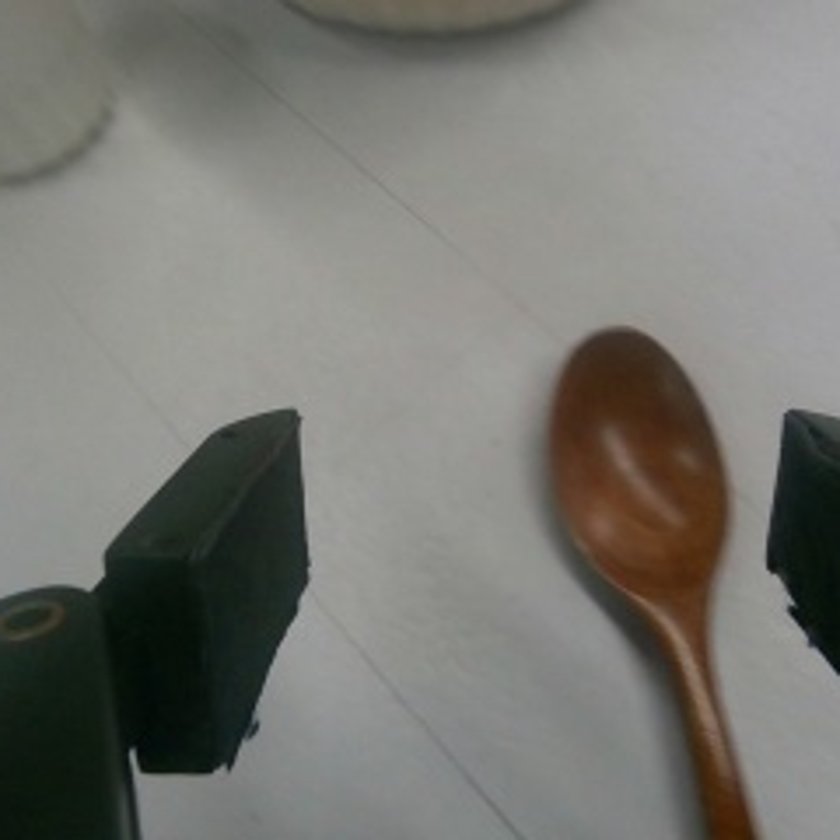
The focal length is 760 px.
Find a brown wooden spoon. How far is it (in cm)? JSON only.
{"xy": [635, 449], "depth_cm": 17.9}
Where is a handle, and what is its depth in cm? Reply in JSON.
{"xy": [680, 621], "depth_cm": 16.6}
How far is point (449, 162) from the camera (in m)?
0.23
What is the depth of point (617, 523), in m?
0.17
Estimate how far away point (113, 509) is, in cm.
19.0
